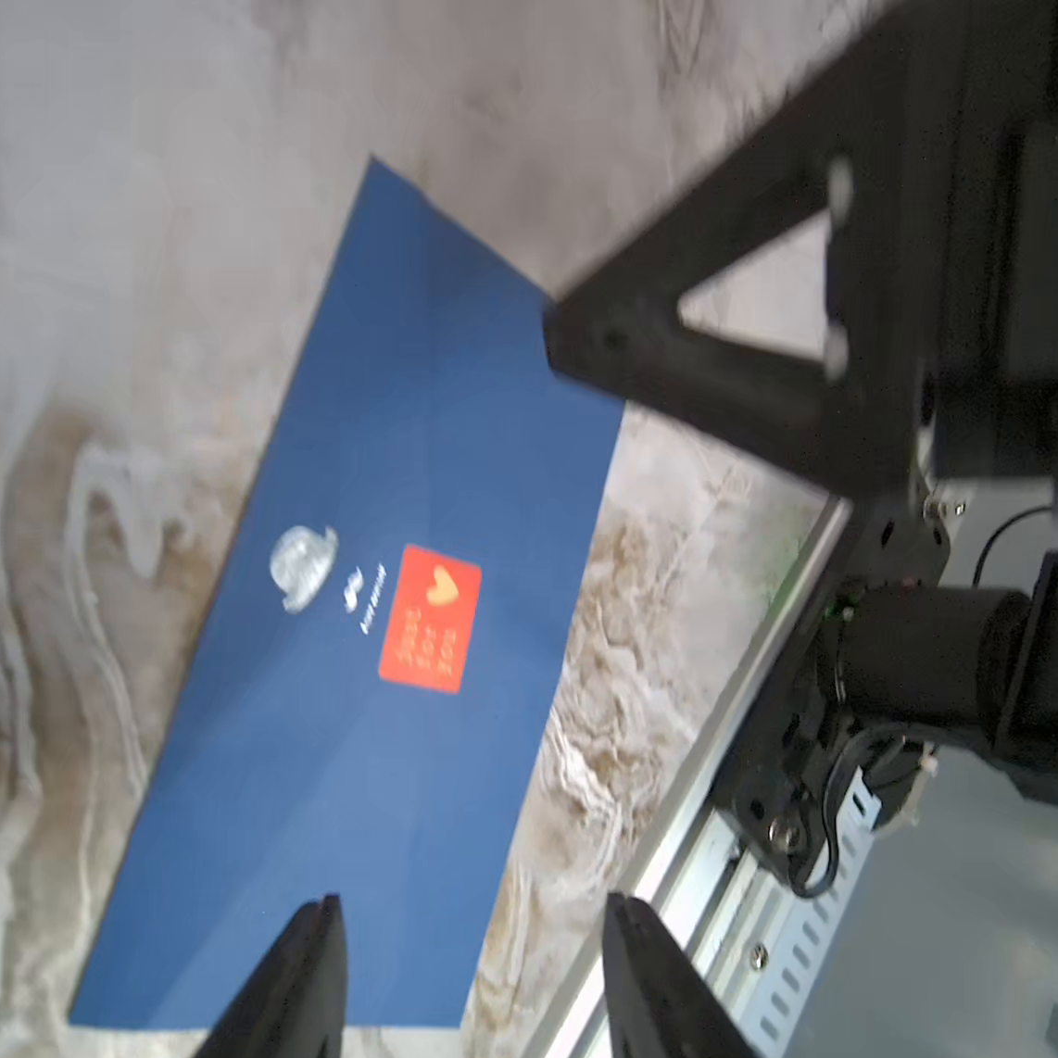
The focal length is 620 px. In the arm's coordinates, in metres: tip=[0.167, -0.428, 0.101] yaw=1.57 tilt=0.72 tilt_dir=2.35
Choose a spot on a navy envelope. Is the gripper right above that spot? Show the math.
Navy envelope: pixel (343, 781)
Spot straight below the gripper: (309, 784)
Gap right in the picture ≈ 0.010 m
Gap up in the picture ≈ -0.001 m
Picture right, in the arm's axes = (cos(yaw), sin(yaw)) = (cos(1.57), sin(1.57)) = (0.001, 1.000)
Picture up, in the arm's axes = (-sin(yaw), cos(yaw)) = (-1.000, 0.001)
Move = gap right · picture right + gap up · picture up = 0.010 · (0.001, 1.000) + (-0.001) · (-1.000, 0.001) = (0.001, 0.010) m
Goal = tip + move = (0.167, -0.428) + (0.001, 0.010) = (0.168, -0.418) m
Distance to move = √(0.001² + 0.010²) = 0.010 m
Lined up (within 0.02 m)? 0.010 < 0.02, so yes
